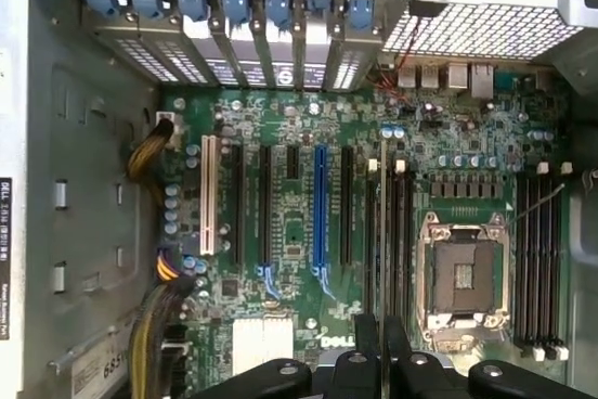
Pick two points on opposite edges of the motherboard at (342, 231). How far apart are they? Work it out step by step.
True size ~ 31.6 cm
Opposite edges: (162, 238), (565, 224)
Size in the image = sqrt((565 - 162)**2 + (238 - 224)**2) = 403 px
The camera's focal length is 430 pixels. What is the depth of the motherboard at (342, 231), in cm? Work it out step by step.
Distance = focal length * true size / size in the image = 430 * 31.6 / 403 = 33.7 cm
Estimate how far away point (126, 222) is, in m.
0.27
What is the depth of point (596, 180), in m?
0.33
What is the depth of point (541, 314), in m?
0.34
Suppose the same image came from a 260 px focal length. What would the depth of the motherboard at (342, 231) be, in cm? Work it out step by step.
Distance = focal length * true size / size in the image = 260 * 31.6 / 403 = 20.4 cm
